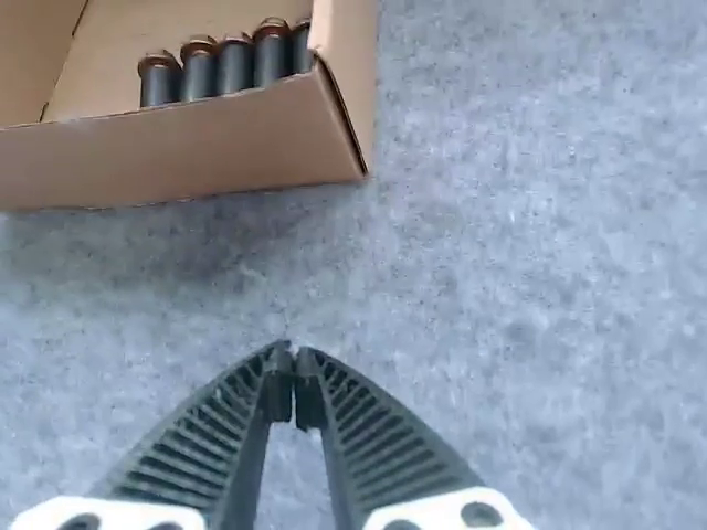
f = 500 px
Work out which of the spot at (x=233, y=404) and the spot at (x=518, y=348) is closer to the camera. the spot at (x=233, y=404)
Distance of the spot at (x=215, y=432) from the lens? 9.3 cm
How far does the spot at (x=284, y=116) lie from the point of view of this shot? 16.4 cm
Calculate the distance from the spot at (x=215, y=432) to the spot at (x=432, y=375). 8.6 cm
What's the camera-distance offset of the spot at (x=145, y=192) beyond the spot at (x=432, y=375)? 5.3 cm
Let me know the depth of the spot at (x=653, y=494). 13.4 cm
